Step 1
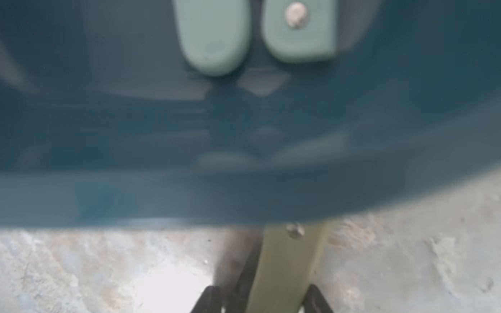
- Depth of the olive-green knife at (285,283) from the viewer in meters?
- about 0.085 m
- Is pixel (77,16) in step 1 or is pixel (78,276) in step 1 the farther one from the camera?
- pixel (78,276) in step 1
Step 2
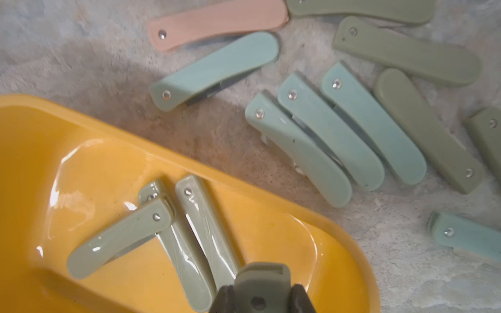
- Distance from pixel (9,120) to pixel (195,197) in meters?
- about 0.113 m
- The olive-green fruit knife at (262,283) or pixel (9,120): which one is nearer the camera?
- the olive-green fruit knife at (262,283)
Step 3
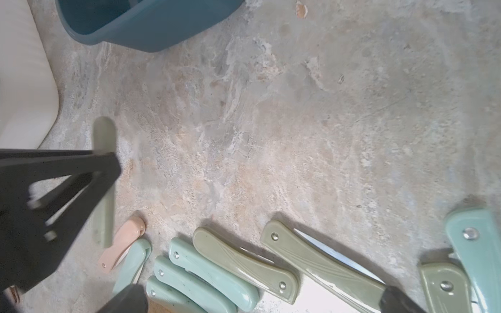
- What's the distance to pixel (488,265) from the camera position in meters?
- about 0.119 m
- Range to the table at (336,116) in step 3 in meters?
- about 0.161 m
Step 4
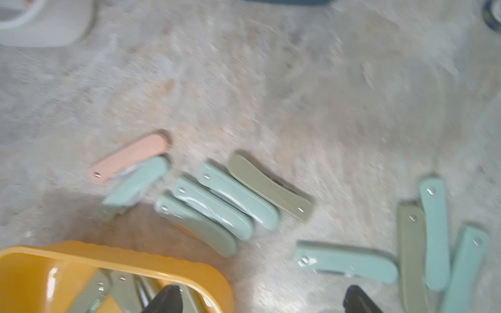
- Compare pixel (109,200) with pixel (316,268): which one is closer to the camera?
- pixel (316,268)
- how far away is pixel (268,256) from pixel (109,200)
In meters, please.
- about 0.188 m
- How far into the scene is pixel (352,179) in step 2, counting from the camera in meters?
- about 0.178 m
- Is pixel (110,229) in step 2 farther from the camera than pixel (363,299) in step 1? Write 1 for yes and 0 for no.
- 1
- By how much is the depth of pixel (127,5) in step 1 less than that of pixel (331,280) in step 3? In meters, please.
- 0.078 m
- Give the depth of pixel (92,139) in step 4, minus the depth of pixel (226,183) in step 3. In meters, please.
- 0.088 m
